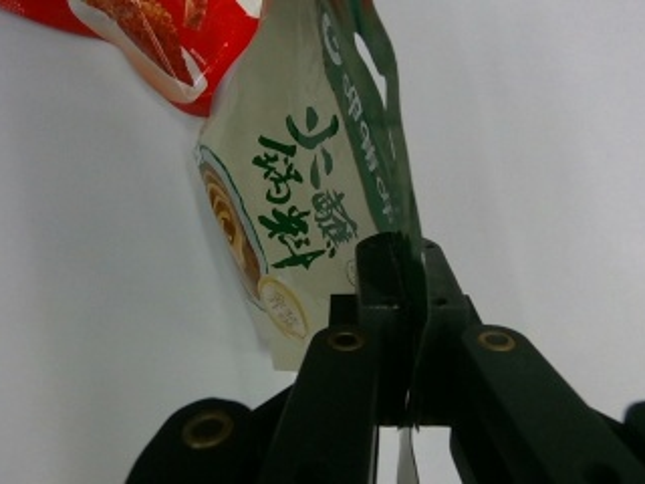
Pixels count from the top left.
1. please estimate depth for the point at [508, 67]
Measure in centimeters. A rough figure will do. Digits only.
26
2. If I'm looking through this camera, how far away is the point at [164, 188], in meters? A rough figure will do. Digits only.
0.22
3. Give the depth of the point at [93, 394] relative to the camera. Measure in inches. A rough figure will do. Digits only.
8
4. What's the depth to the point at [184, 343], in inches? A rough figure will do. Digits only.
9
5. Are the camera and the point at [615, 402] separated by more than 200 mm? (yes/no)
Yes
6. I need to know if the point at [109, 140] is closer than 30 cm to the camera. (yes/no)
Yes
